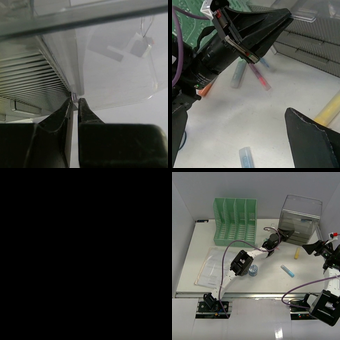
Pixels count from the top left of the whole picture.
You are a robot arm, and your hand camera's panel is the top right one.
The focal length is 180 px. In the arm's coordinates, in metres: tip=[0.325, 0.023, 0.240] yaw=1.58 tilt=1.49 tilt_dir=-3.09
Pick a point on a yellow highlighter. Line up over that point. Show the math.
Yellow highlighter: at (333, 107)
Going straight down, the gripper lands at: (304, 165)
Gap right in the picture ≈ 0.071 m
Gap up in the picture ≈ 0.085 m
Picture right, in the arm's axes = (cos(yaw), sin(yaw)) = (cos(1.58), sin(1.58)) = (-0.009, 1.000)
Picture up, in the arm's axes = (-sin(yaw), cos(yaw)) = (-1.000, -0.009)
Move = gap right * picture right + gap up * picture up = 0.071 * (-0.009, 1.000) + 0.085 * (-1.000, -0.009) = (-0.086, 0.070) m
New position = tip + move = (0.325, 0.023) + (-0.086, 0.070) = (0.239, 0.093) m
Length of the move = sqrt((-0.086)^2 + 0.070^2) = 0.111 m
Lined up to begin with (within 0.02 m)? 0.111 >= 0.02, so no
